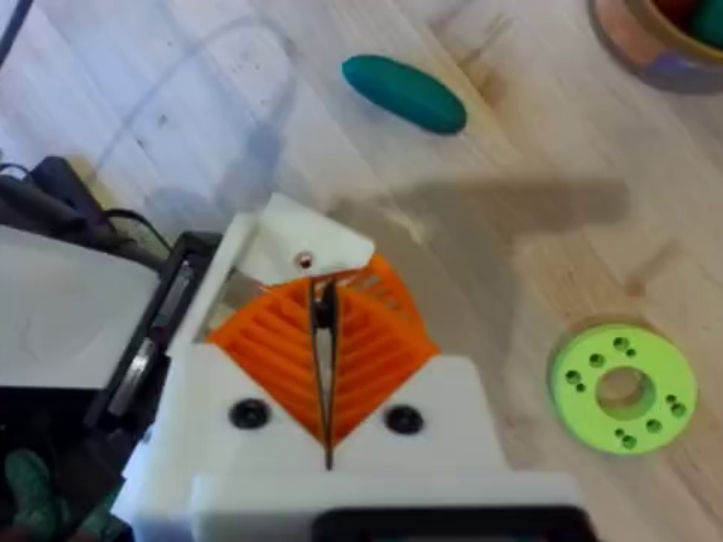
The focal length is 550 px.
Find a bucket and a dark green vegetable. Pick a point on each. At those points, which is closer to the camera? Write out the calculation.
Bucket: pixel (681, 36), depth ≈ 27.3 cm
Dark green vegetable: pixel (402, 91), depth ≈ 36.6 cm
Depths: 27.3 < 36.6
Closer: bucket
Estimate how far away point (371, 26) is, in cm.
39.5
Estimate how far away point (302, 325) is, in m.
0.17
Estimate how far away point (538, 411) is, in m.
0.40
